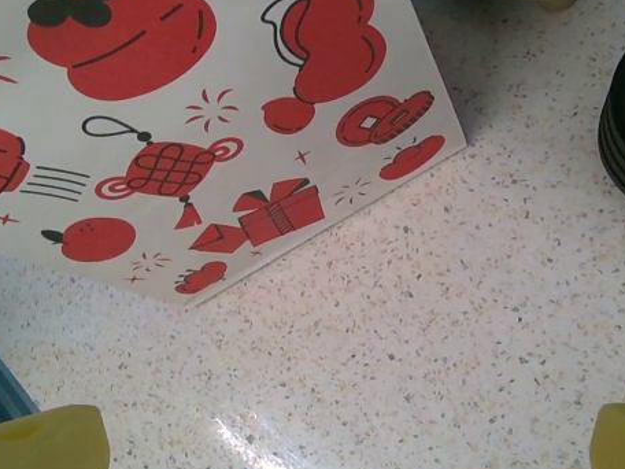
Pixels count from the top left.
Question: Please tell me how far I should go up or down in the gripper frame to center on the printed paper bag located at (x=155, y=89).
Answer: up 1.3 in

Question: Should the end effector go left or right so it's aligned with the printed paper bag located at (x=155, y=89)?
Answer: left

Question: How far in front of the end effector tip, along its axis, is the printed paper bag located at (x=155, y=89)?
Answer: ~5.1 in

